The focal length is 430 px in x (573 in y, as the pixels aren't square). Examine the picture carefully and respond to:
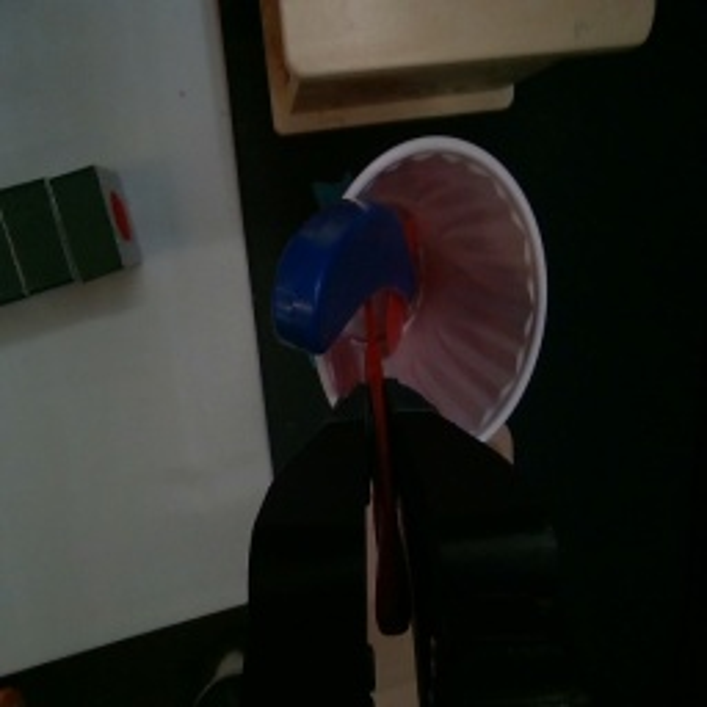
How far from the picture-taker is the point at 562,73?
0.287 metres

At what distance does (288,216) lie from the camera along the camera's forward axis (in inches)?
10.27

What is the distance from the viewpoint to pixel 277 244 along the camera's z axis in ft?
0.860
